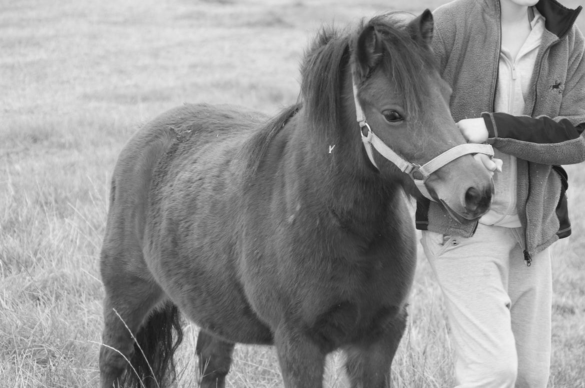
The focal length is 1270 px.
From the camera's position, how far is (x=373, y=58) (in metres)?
4.75

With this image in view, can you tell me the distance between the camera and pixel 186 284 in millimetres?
6547

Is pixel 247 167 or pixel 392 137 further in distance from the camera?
pixel 247 167

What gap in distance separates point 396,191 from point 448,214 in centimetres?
24

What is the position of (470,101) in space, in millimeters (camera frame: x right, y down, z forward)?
(764, -398, 5457)

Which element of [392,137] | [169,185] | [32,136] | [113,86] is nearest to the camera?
[392,137]

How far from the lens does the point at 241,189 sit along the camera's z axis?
236 inches

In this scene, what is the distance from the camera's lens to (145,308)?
7.64 metres

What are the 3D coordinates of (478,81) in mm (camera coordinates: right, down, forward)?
(794, -483, 5426)

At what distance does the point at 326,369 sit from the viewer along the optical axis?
8.20 m

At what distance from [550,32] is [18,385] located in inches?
131

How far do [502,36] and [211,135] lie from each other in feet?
7.49

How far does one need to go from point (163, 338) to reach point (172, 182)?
1242mm

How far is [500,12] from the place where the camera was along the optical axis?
5590 mm

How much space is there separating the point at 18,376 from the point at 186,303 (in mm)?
1127

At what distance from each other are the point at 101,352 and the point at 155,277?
73 centimetres

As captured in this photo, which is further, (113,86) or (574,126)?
(113,86)

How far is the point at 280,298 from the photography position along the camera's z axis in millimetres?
5352

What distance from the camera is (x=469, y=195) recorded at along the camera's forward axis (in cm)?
430

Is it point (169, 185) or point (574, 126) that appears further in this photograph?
point (169, 185)

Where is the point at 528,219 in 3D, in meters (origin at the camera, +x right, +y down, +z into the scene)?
(0.99, 0.11, 5.32)

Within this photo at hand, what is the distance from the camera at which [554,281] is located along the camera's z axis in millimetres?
12422

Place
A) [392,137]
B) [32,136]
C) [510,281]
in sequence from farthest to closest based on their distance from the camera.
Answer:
1. [32,136]
2. [510,281]
3. [392,137]
